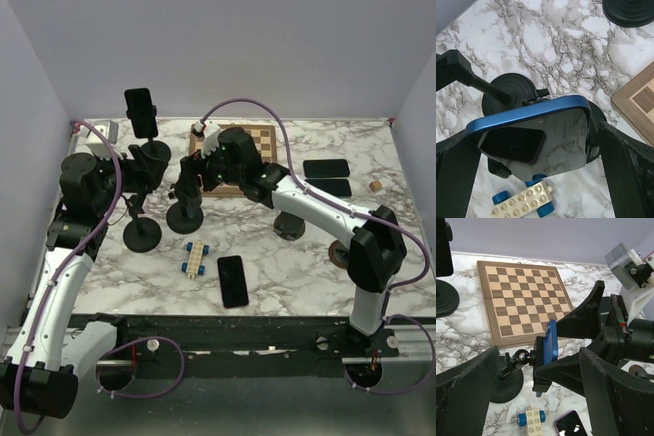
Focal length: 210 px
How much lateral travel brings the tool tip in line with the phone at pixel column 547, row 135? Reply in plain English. 0.5 cm right, roughly.
